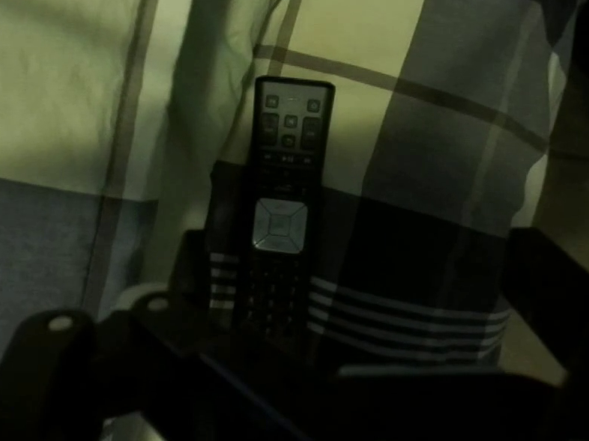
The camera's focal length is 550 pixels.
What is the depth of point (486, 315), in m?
0.407
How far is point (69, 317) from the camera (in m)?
0.109
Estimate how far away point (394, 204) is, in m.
0.357
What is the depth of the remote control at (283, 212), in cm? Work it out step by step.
Physical span: about 4.7 cm
Endpoints: (242, 209), (316, 216)
Span in pixels = sqrt((316 - 242)^2 + (216 - 209)^2) = 74 px
Distance from the camera = focal length * physical span / span in pixels = 550 * 4.7 / 74 = 34.9 cm
